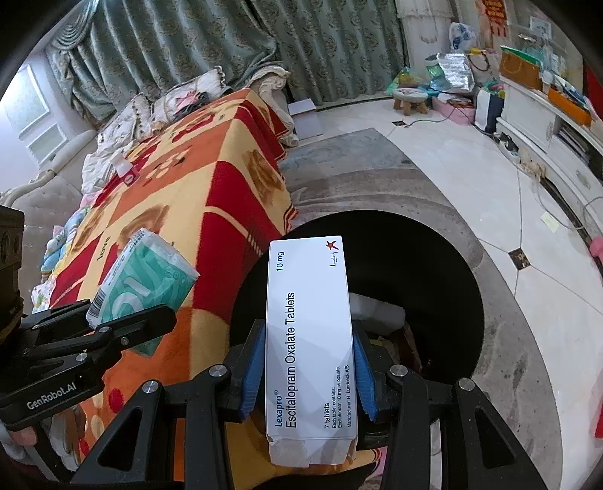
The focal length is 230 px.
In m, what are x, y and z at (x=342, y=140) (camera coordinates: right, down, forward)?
(0.226, -0.738, 1.196)

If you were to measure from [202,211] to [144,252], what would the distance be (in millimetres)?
167

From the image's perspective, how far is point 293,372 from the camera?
0.098 m

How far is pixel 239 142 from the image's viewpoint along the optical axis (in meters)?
0.434

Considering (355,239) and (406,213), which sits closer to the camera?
(355,239)

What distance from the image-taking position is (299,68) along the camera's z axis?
4.551 ft

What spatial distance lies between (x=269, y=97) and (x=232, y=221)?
1.135m

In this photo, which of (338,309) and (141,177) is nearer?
(338,309)

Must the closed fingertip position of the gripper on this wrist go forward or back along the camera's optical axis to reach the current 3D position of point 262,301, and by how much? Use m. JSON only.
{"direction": "forward", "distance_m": 0.092}

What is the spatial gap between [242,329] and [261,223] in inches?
9.51

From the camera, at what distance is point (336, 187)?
961 mm

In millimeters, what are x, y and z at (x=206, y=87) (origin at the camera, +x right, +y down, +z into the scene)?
(-644, -1203, 1100)

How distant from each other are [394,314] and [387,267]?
3.19 inches

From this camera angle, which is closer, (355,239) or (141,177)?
(355,239)

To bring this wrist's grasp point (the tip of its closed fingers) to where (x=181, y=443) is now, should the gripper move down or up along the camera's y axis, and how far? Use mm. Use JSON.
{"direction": "down", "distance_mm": 100}

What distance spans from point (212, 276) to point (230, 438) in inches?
6.06

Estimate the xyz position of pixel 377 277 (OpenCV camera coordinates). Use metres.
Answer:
(0.090, 0.012, 0.273)

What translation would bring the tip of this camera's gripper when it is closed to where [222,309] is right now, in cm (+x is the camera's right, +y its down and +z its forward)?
(-7.9, 0.3, 8.4)

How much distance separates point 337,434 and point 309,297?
0.068 m

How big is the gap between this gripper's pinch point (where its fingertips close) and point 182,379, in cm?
11.4

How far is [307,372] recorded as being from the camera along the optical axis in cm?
9.7

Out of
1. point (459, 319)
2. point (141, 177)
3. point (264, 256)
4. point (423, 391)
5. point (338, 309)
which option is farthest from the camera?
point (141, 177)

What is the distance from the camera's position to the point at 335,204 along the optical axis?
90.5 cm

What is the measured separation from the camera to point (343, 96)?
1.663 meters

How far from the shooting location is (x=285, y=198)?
61.3 centimetres

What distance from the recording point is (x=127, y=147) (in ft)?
3.993

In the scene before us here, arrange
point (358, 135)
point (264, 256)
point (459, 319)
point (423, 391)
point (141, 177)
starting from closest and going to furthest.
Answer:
point (423, 391) → point (459, 319) → point (264, 256) → point (141, 177) → point (358, 135)
